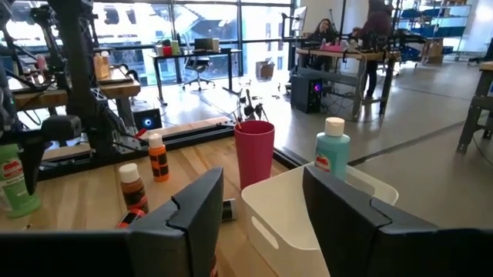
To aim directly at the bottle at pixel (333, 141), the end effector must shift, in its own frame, down.
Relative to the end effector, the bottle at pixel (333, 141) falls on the right.
